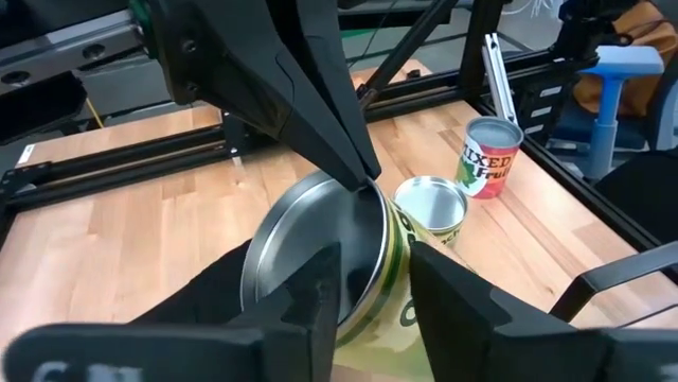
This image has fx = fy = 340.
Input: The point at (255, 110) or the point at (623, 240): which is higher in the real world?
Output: The point at (255, 110).
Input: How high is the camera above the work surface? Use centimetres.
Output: 33.6 centimeters.
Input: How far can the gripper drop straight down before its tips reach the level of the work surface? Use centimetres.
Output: 24.2 centimeters.
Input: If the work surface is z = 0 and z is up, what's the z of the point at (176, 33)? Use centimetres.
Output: 29.9 centimeters.
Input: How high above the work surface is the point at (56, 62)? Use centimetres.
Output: 29.5 centimeters.
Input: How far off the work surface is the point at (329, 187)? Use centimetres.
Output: 23.6 centimeters.
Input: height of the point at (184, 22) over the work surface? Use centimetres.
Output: 30.2 centimeters.
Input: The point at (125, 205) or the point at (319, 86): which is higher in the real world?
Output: The point at (319, 86).
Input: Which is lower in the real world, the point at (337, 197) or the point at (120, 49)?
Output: The point at (337, 197).
